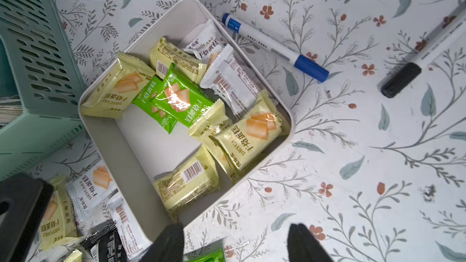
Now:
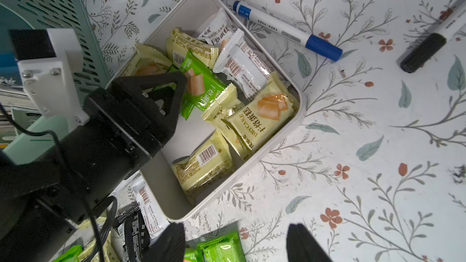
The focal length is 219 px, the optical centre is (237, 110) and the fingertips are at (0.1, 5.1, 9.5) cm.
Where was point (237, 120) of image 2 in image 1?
[225, 138]
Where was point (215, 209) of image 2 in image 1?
[199, 227]
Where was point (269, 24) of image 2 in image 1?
[259, 40]
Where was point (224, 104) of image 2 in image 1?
[212, 120]
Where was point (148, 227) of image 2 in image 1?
[126, 247]
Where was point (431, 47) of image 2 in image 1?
[408, 75]
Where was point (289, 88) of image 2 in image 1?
[277, 106]
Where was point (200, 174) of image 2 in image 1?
[184, 192]
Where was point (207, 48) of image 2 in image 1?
[195, 62]
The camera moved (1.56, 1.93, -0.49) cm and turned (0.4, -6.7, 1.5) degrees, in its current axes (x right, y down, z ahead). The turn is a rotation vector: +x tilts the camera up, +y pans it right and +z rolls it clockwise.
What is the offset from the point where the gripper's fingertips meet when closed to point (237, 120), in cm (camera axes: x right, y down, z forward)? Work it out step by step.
In image 1: (225, 138)
Lens distortion: small, but non-square pixels can throw off triangulation
Depth: about 23.2 cm
Right of the camera = (x - centre x) * depth / focal length = (237 - 237) * 23.2 / 219 = 0.0 cm
Down from the camera = (y - centre y) * depth / focal length = (120 - 110) * 23.2 / 219 = 1.1 cm
Offset = (right, down, depth) - fingertips = (0.0, 1.1, 23.2) - (0.1, 5.1, 9.5) = (-0.1, -4.0, 13.7) cm
Between the fingers? no
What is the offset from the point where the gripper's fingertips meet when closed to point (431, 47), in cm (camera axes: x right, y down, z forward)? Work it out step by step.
In image 1: (408, 75)
Lens distortion: small
Without the rotation = (408, 75) rotated by (-0.4, 6.7, -1.5) degrees = (452, 68)
Disparity in x = 452 - 431 = 21 px
Pixels from centre = 452 - 237 = 215 px
Depth = (focal length * move right - pixels from centre * move ahead) / disparity = (219 * 1.56 - 215 * (-0.49)) / 21 = (341.64 - (-105.35)) / 21 = 446.99 / 21 = 21.3 cm
Right of the camera: about 19.0 cm
Down from the camera: about -5.7 cm
Offset = (right, down, depth) - fingertips = (19.0, -5.7, 21.3) - (0.1, 5.1, 9.5) = (18.9, -10.8, 11.8) cm
Between the fingers? no
